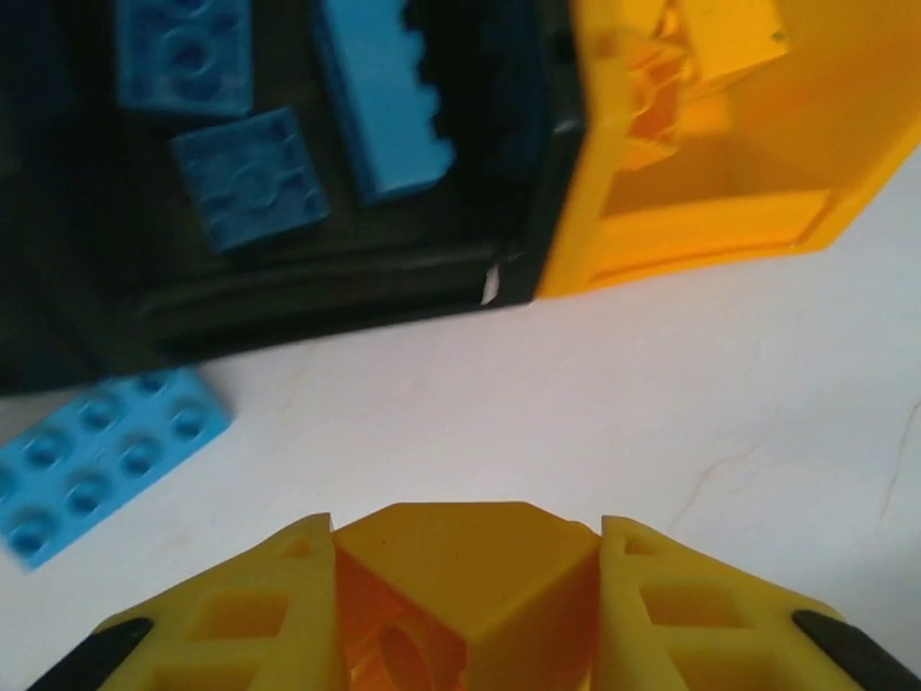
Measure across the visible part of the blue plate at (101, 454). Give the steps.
Physical size: about 3.1 cm
Edge pixels: (63, 406), (131, 499)
Size in pixels = sqrt((131 - 63)^2 + (499 - 406)^2) = 115 px
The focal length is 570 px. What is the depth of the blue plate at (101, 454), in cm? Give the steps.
Depth = focal length * physical size / size in pixels = 570 * 3.1 / 115 = 15.4 cm
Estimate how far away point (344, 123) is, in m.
0.17
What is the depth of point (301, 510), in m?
0.19
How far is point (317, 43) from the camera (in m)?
0.17
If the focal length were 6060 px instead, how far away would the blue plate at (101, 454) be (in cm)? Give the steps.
Depth = focal length * physical size / size in pixels = 6060 * 3.1 / 115 = 163.4 cm
